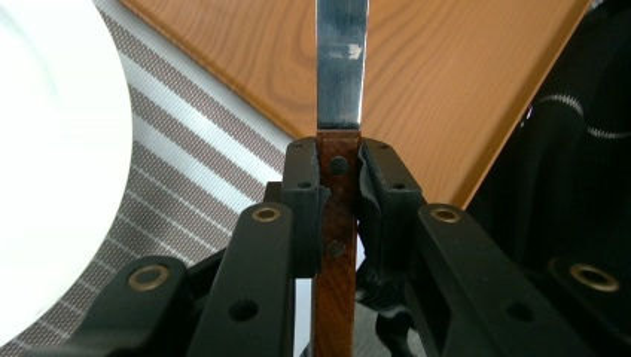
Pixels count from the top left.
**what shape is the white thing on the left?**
round, with a curved edge

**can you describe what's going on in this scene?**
a black gripper is holding a utensil with a brown wooden handle and a flat metal blade, over a wooden table. there's a white plate on a striped mat to the left, and some black fabric with a zipper on the right.

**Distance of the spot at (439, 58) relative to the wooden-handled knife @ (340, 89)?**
Approximately 17 cm.

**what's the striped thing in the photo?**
it looks like a woven placemat or cloth with grey-brown and white stripes.

